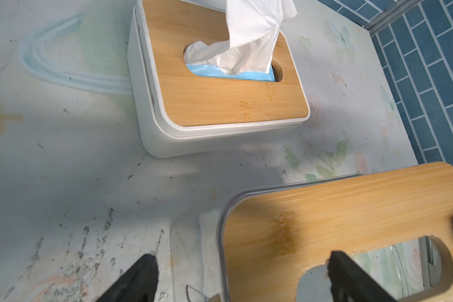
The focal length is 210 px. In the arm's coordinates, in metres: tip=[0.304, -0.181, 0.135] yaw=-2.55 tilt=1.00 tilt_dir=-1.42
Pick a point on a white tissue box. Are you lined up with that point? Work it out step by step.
White tissue box: at (219, 96)
Where the gripper would land, going straight down: (167, 243)
Gap right in the image ≈ 0.009 m
Gap up in the image ≈ 0.111 m
Image right, in the arm's axes = (cos(yaw), sin(yaw)) = (cos(-2.55), sin(-2.55)) = (-0.830, -0.558)
Image up, in the arm's axes = (-sin(yaw), cos(yaw)) = (0.558, -0.830)
Move = gap right × image right + gap up × image up = 0.009 × (-0.830, -0.558) + 0.111 × (0.558, -0.830) = (0.054, -0.097) m
Goal = tip + move = (0.304, -0.181) + (0.054, -0.097) = (0.358, -0.278) m
Length of the move = √(0.054² + (-0.097)²) = 0.111 m
Lined up (within 0.02 m)? 0.111 ≥ 0.02, so no
